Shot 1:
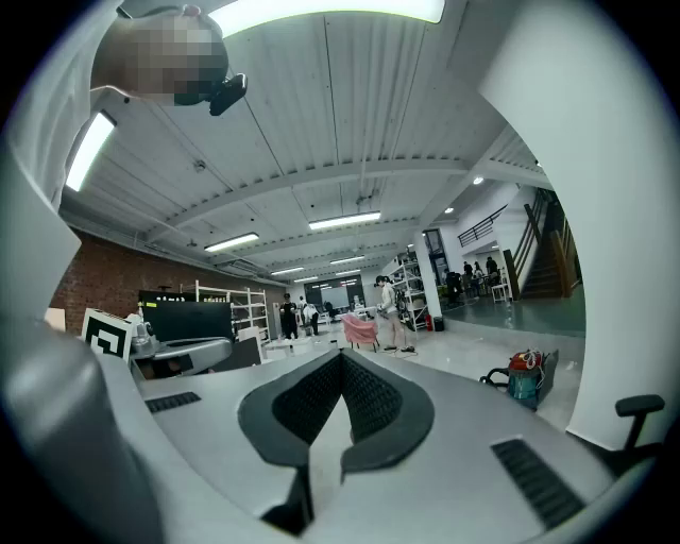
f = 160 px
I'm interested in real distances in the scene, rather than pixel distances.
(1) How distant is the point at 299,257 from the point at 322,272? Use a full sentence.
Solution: The actual distance between the point at 322,272 and the point at 299,257 is close to 2.9 ft.
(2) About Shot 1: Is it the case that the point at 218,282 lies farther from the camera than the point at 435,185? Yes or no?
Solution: yes
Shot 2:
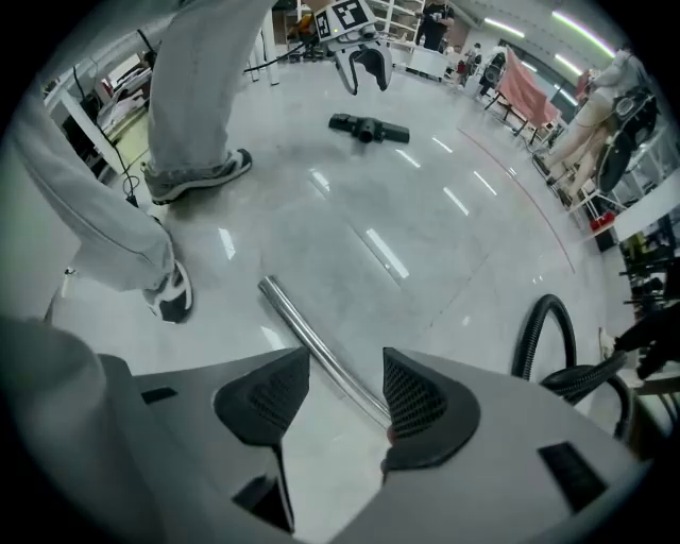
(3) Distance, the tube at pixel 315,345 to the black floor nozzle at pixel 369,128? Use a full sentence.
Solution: The tube at pixel 315,345 and the black floor nozzle at pixel 369,128 are 1.8 ft apart.
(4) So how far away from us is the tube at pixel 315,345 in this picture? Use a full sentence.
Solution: Relative to the camera, the tube at pixel 315,345 sits at a depth of 0.7 ft.
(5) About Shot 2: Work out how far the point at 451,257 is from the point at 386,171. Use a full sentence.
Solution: The straight-line distance between the point at 451,257 and the point at 386,171 is 0.8 ft.
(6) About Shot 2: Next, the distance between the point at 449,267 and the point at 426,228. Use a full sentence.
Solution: The distance separating the point at 449,267 and the point at 426,228 is roughly 0.3 ft.
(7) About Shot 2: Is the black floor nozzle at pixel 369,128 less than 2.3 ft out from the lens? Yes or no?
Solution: yes
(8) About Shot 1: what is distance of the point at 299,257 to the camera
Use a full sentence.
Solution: By my estimate, the point at 299,257 is 16.4 ft from the camera.
